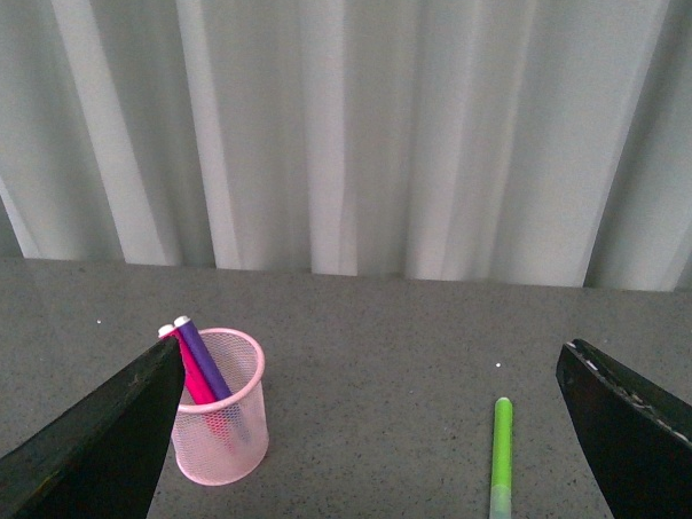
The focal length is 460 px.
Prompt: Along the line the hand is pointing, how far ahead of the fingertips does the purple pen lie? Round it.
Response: About 8 in along the axis.

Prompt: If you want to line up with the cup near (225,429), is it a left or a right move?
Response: Left for the cup near (225,429).

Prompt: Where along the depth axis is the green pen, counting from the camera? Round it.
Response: About 15 in.

